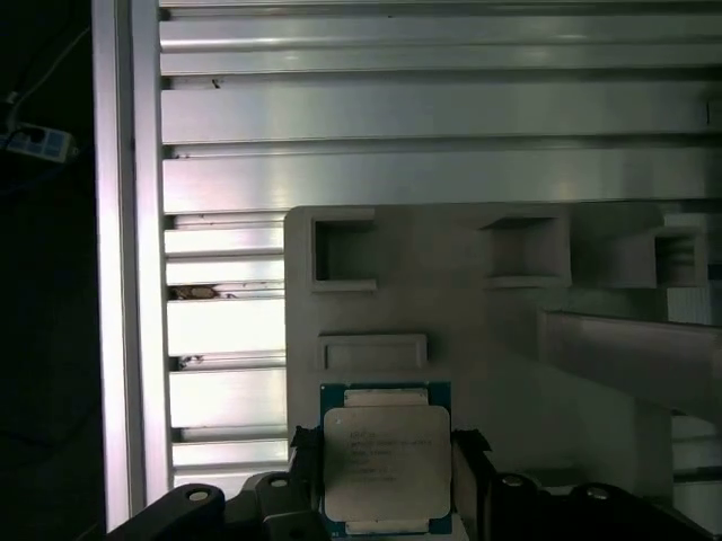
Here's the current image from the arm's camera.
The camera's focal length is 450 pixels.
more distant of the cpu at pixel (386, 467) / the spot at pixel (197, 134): the spot at pixel (197, 134)
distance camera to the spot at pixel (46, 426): 104.4 centimetres
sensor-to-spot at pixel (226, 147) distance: 25.3 centimetres
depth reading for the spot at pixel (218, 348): 25.0 centimetres
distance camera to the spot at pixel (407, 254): 24.9 centimetres
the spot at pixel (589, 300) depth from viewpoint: 25.3 centimetres
